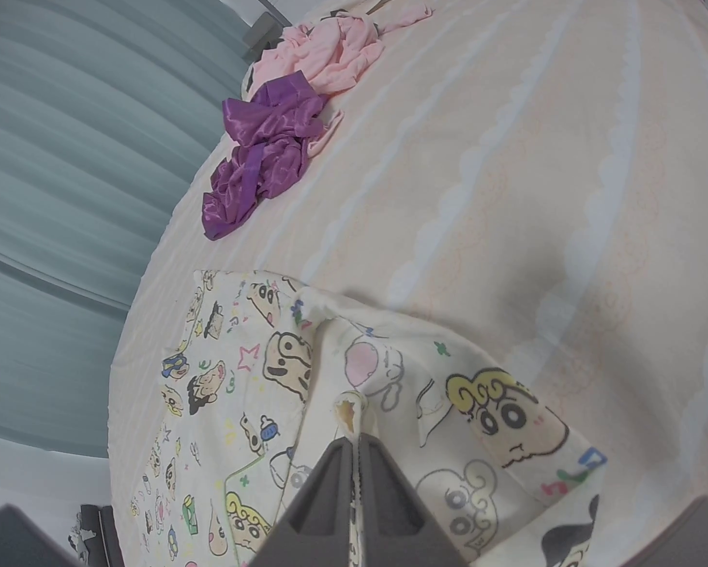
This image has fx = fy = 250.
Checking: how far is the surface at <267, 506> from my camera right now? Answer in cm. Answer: 12.0 centimetres
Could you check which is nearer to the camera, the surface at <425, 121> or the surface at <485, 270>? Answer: the surface at <485, 270>
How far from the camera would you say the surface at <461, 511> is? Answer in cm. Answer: 7.4 centimetres
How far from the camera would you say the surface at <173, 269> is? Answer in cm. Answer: 52.0 centimetres
